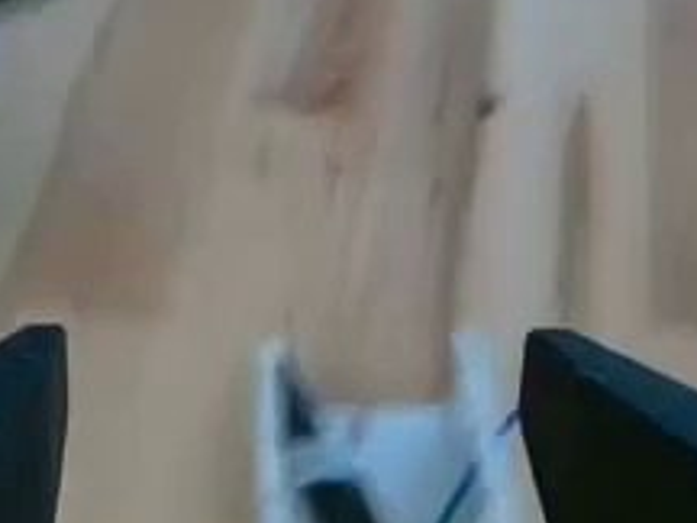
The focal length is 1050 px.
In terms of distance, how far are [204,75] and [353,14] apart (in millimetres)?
56

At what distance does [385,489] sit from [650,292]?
0.10m

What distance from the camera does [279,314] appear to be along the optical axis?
298 mm

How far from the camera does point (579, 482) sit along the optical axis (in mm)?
99

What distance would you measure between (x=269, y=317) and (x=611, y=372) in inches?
8.08

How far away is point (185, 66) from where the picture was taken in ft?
1.12

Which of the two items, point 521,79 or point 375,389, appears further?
point 521,79

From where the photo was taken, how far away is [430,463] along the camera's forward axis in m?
0.28

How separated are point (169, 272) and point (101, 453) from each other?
56 mm

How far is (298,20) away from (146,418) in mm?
148

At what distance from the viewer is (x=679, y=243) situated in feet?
1.04

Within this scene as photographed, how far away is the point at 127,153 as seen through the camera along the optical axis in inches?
12.67

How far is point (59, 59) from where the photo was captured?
340mm

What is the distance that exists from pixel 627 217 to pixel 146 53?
16.1cm

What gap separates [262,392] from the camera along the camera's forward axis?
0.928 ft

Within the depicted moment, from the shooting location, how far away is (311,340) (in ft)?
0.97

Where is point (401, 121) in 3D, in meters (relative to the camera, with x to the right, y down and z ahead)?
(0.015, -0.045, 0.333)

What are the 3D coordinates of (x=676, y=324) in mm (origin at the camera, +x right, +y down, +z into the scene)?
(88, 17, 304)

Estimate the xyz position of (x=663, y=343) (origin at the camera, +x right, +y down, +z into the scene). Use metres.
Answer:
(0.084, 0.022, 0.301)
